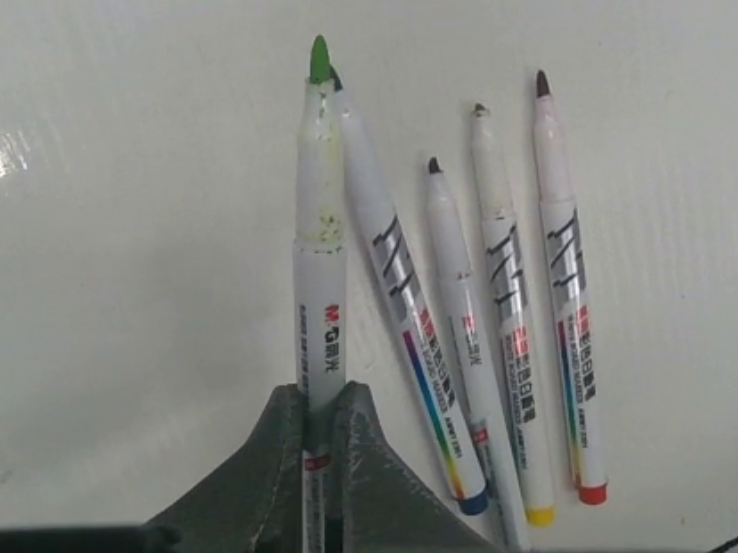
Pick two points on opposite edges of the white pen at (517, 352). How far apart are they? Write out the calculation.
True span ≈ 13.0 cm
Opposite edges: (479, 104), (545, 525)
Span in pixels = √((545 − 479)² + (525 − 104)²) = 426 px
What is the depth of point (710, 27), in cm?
20.8
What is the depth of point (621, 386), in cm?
22.5
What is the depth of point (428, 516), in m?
0.083
